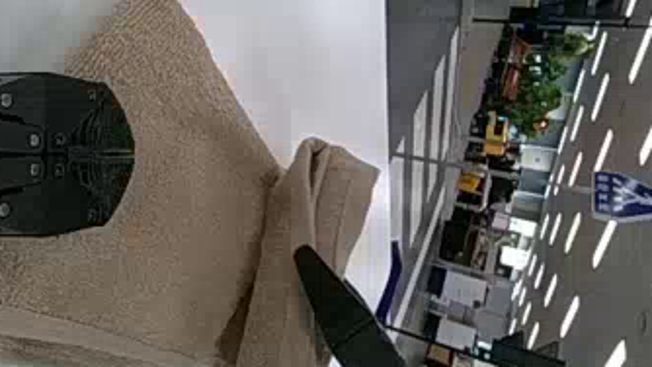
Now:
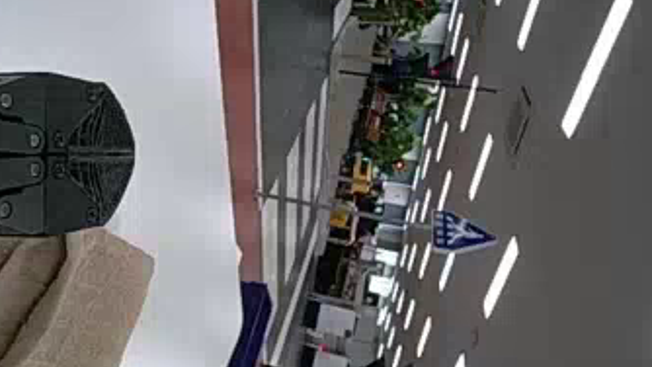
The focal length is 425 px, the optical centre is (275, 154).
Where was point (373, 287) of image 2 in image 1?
[506, 259]
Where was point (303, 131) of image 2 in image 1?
[431, 87]
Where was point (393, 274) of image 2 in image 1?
[530, 246]
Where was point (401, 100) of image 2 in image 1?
[546, 50]
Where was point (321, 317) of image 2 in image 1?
[447, 284]
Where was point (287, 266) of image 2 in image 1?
[413, 229]
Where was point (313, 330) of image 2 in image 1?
[438, 297]
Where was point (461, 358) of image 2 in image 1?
[621, 344]
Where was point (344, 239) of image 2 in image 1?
[474, 204]
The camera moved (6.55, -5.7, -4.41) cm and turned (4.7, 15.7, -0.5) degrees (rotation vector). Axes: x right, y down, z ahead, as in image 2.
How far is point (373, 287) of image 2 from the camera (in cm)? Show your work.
In image 1: (506, 259)
Lens distortion: small
With the camera's turn undone = (506, 259) rotated by (-4.7, -15.7, 0.5) degrees = (374, 286)
Disparity in x = 374 − 373 = 1 px, too small to triangulate
Depth by eye ≈ 921.2 cm
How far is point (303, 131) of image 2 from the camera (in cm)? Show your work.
In image 1: (431, 87)
Lens distortion: small
With the camera's turn undone = (431, 87) rotated by (-4.7, -15.7, 0.5) degrees = (308, 126)
Disparity in x = 308 − 303 = 5 px, too small to triangulate
Depth by eye ≈ 517.1 cm
